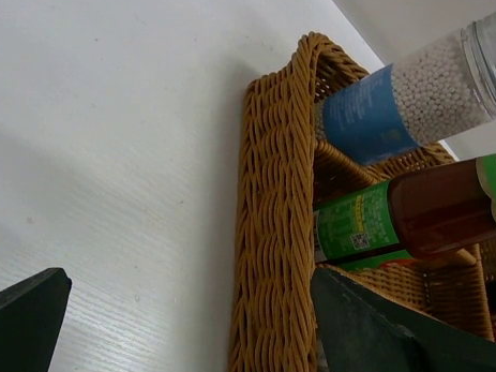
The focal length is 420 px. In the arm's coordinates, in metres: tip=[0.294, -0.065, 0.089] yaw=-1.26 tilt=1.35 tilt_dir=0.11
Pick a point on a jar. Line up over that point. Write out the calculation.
Jar: at (462, 80)
Spot straight below the gripper: (89, 311)
Gap right in the image: about 0.142 m
Gap up in the image: about 0.125 m
Image right, in the arm's axes = (cos(yaw), sin(yaw)) = (cos(-1.26), sin(-1.26)) = (0.306, -0.952)
Image up, in the arm's axes = (-sin(yaw), cos(yaw)) = (0.952, 0.306)
Move = gap right * image right + gap up * image up = 0.142 * (0.306, -0.952) + 0.125 * (0.952, 0.306) = (0.162, -0.097) m
Target = tip + move = (0.294, -0.065) + (0.162, -0.097) = (0.456, -0.162) m
Distance to move = sqrt(0.162^2 + (-0.097)^2) = 0.189 m
Lined up already (within 0.02 m)? 0.189 >= 0.02, so no
